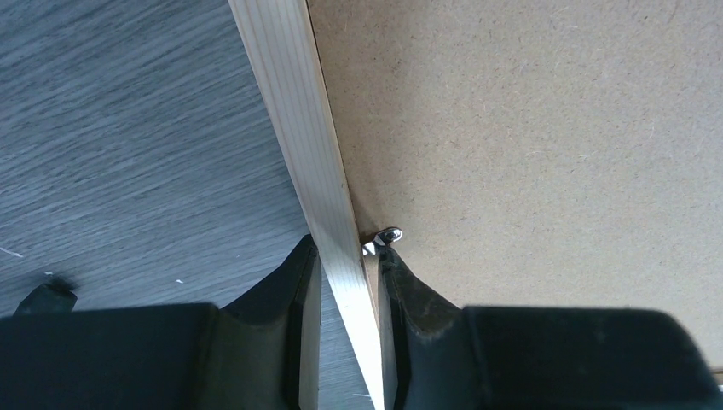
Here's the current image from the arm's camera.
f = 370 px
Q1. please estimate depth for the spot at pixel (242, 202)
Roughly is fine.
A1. About 14 cm.

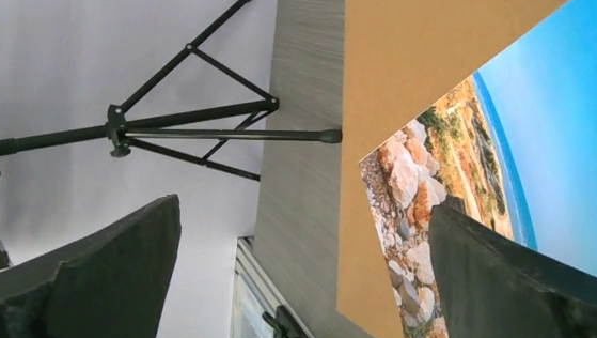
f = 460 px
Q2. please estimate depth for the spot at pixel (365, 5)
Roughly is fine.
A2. About 52 cm.

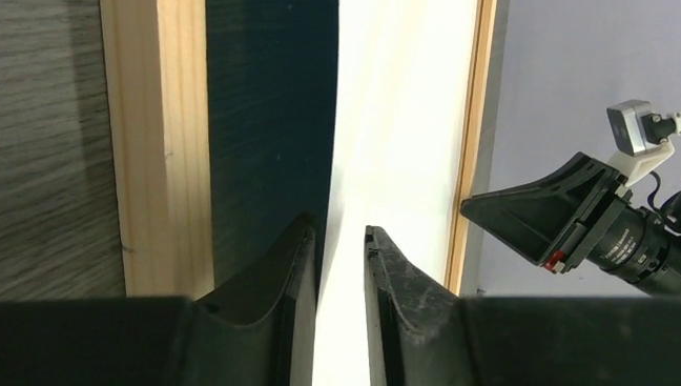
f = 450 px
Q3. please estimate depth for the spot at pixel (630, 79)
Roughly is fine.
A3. About 51 cm.

